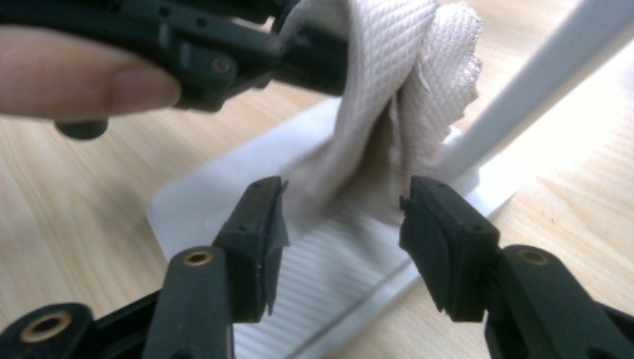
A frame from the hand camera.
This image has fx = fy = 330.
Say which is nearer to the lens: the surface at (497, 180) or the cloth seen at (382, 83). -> The cloth seen at (382, 83)
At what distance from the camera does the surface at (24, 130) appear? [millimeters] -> Around 230mm
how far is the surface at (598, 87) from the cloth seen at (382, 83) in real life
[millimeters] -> Around 224mm
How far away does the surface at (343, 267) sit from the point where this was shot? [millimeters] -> Around 138mm
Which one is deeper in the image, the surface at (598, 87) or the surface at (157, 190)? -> The surface at (598, 87)
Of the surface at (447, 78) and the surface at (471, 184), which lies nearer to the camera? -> The surface at (447, 78)
